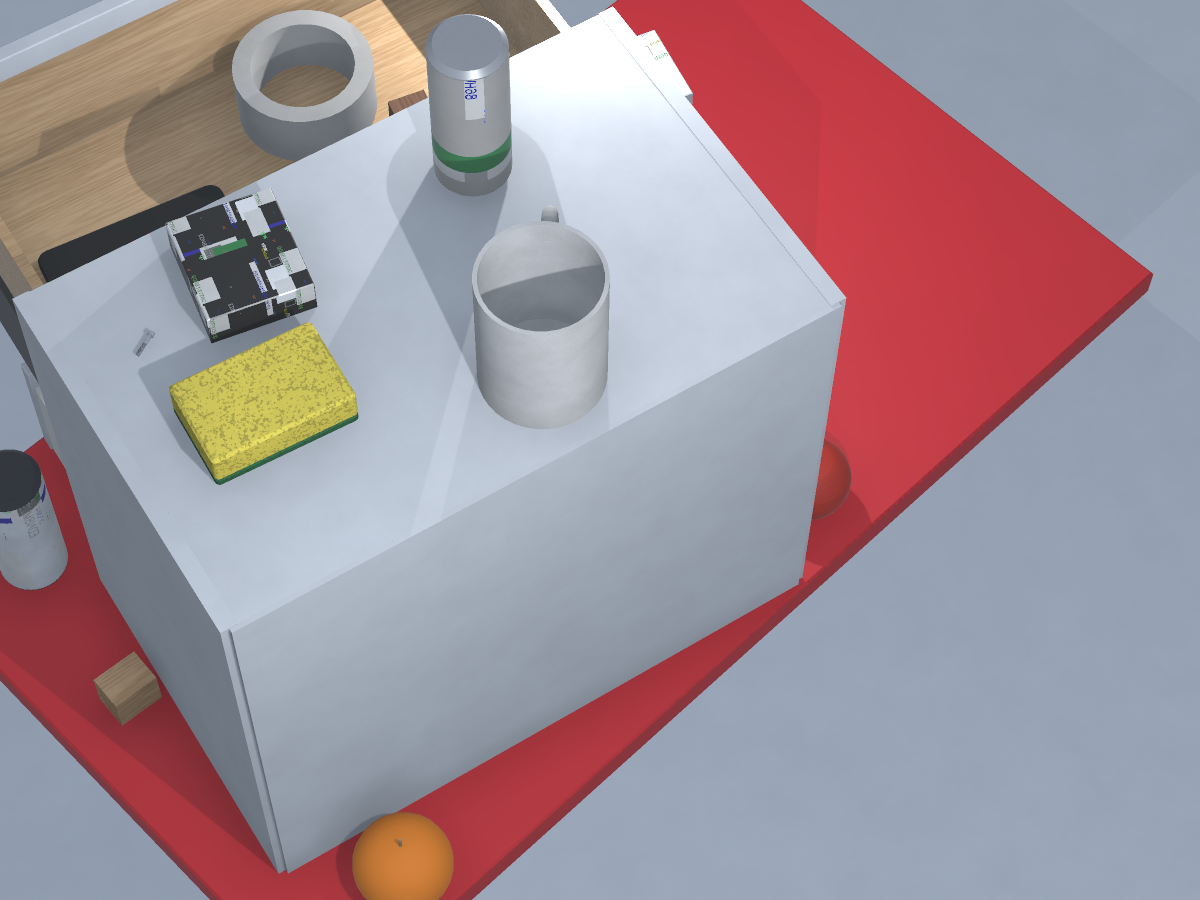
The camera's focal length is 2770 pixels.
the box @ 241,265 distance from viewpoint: 6 feet.
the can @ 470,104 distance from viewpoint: 6 feet.
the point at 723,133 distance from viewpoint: 8 feet.
